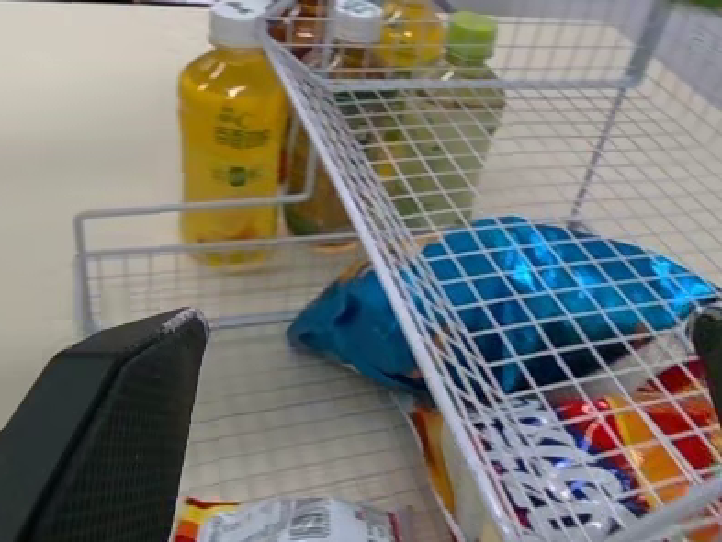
> Who's farther from the camera here, the spot at pixel (199, 539) or the spot at pixel (327, 333)?
(A) the spot at pixel (327, 333)
(B) the spot at pixel (199, 539)
A
> What's the range from the camera to the spot at pixel (513, 263)?
(A) 4.4 inches
(B) 7.3 inches
(C) 2.6 inches
(D) 12.2 inches
D
> I want to know how far the spot at pixel (232, 416) is from the camera.
(A) 33.2 inches
(B) 13.7 inches
(C) 8.8 inches
(D) 21.4 inches
B
> Less than 6 inches from the camera: is that where the spot at pixel (568, 236) is?
(A) No
(B) Yes
A
> How far back from the lens is the spot at pixel (443, 68)?
(A) 16.1 inches
(B) 30.0 inches
(C) 8.7 inches
A
> Taking 8 inches as the threshold, is the spot at pixel (469, 168) beyond it from the camera?
(A) No
(B) Yes
B
